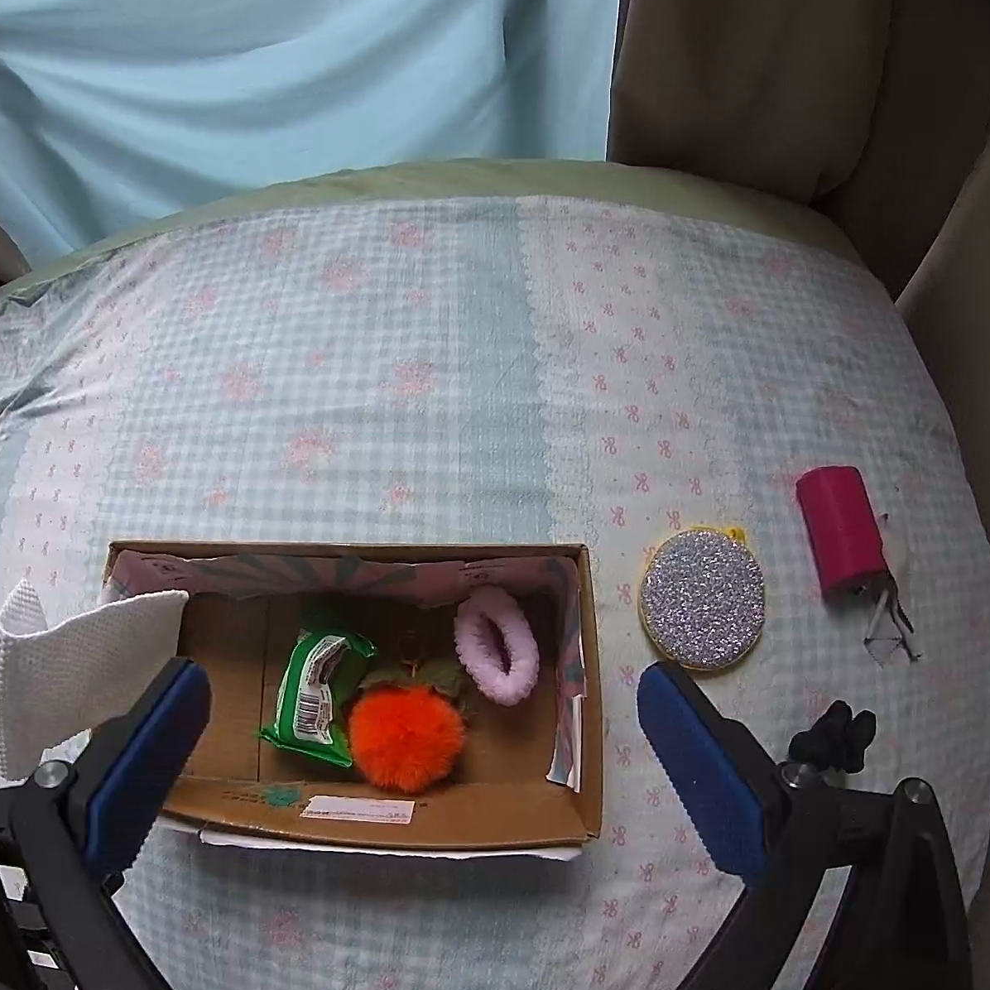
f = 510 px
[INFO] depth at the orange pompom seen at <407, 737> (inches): 11
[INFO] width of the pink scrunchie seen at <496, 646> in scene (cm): 5
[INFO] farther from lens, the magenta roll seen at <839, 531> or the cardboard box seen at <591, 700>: magenta roll
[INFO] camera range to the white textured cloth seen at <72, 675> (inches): 8
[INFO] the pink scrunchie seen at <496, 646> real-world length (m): 0.08
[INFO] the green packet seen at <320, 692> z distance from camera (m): 0.32
